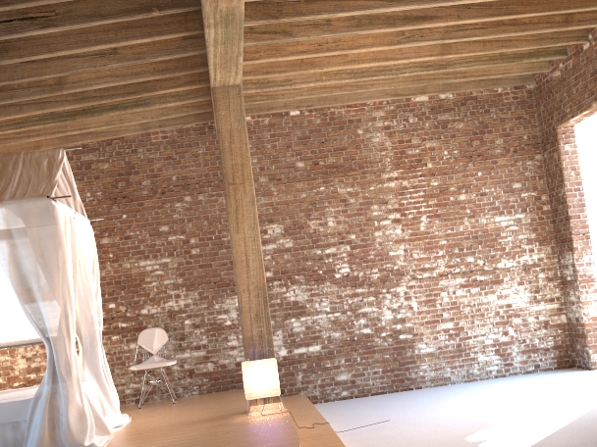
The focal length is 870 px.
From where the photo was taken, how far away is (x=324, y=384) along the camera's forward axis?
10.7m

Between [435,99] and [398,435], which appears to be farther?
[435,99]

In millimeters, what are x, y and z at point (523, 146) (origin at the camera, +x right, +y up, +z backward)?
(2912, 994, -11202)

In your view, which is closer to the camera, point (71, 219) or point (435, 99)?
point (71, 219)

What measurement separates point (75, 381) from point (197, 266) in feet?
12.4

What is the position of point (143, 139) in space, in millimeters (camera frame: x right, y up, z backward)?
(-1929, 1044, -10859)

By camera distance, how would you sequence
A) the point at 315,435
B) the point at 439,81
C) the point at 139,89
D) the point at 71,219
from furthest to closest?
the point at 439,81, the point at 139,89, the point at 71,219, the point at 315,435

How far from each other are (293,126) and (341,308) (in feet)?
7.79

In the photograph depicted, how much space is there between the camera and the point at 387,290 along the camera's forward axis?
10.9 m

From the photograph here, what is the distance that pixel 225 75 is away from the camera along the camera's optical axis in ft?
26.2

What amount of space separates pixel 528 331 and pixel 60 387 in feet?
20.4

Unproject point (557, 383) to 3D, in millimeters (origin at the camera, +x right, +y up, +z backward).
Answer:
(2909, -1799, -9621)

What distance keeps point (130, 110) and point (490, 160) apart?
4613mm

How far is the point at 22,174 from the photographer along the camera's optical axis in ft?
25.4

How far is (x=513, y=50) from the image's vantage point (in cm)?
947

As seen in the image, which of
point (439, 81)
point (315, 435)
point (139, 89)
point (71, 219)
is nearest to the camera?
point (315, 435)

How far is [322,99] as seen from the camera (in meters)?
11.0

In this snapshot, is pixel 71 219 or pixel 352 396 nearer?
pixel 71 219

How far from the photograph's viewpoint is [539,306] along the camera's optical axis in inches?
433

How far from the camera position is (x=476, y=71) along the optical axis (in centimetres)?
1058

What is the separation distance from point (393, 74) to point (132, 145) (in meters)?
3.36

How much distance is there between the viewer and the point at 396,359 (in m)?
10.8

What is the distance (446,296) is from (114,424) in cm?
464
